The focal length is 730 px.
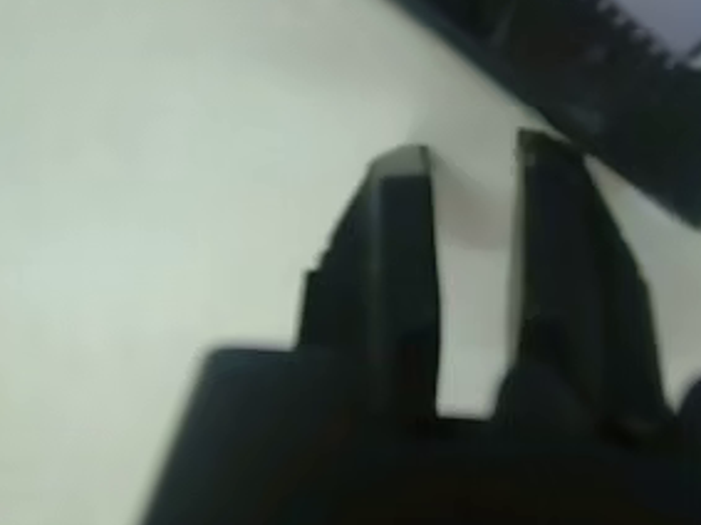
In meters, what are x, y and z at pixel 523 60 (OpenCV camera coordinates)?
(0.021, -0.025, 0.088)

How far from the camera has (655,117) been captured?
8.9 centimetres

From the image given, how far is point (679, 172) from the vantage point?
0.092m

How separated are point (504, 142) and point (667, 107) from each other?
0.025 metres

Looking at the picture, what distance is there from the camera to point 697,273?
0.366 feet

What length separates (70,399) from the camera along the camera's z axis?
12.5 cm

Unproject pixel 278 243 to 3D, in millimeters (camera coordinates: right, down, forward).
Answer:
(-11, -3, 115)

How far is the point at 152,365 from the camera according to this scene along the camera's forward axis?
122 mm

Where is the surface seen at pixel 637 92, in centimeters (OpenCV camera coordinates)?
(3.7, -2.2, 8.8)

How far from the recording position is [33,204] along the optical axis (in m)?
0.115

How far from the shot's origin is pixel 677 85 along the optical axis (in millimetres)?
88

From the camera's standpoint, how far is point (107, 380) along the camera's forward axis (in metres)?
0.123

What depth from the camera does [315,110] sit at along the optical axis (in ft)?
0.352
